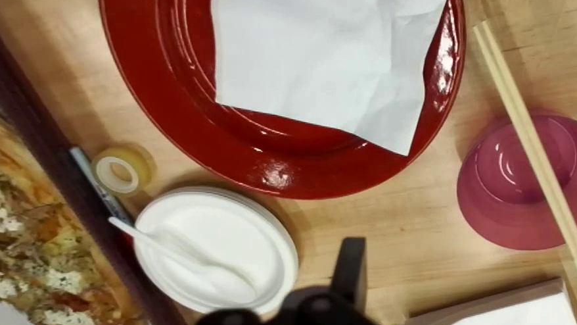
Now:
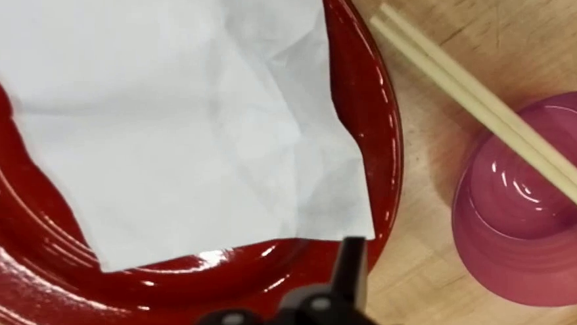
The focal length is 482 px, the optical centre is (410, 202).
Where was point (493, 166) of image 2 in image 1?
[496, 146]
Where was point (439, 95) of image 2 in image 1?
[486, 82]
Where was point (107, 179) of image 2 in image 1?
[250, 43]
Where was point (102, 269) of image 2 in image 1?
[215, 99]
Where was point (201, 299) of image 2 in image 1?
[271, 147]
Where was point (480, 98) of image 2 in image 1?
[513, 99]
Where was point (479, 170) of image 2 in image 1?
[489, 143]
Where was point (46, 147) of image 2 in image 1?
[224, 6]
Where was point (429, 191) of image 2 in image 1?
[451, 141]
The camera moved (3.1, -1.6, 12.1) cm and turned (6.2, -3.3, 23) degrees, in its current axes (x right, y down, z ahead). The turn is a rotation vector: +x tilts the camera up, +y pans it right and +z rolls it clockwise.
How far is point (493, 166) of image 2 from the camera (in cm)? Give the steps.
Match in image 1: (496, 146)
Lens distortion: small
Corrected for the turn = (496, 146) rotated by (-6.2, 3.3, -23) degrees = (505, 162)
Shift in x = 505 - 493 = 12 px
Pixels from centre = 505 - 410 = 95 px
Depth = (focal length * move right - pixels from centre * move ahead) / shift = (482 * 3.1 - 95 * 12.1) / 12 = (1494.2 - 1149.5) / 12 = 344.7 / 12 = 28.7 cm
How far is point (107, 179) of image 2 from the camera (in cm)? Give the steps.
Match in image 1: (250, 43)
Lens distortion: small
Corrected for the turn = (250, 43) rotated by (-6.2, 3.3, -23) degrees = (246, 166)
Shift in x = 246 - 107 = 139 px
Pixels from centre = 246 - 410 = -164 px
Depth = (focal length * move right - pixels from centre * move ahead) / shift = (482 * 3.1 - (-164) * 12.1) / 139 = (1494.2 - (-1984.4)) / 139 = 3478.6 / 139 = 25.0 cm
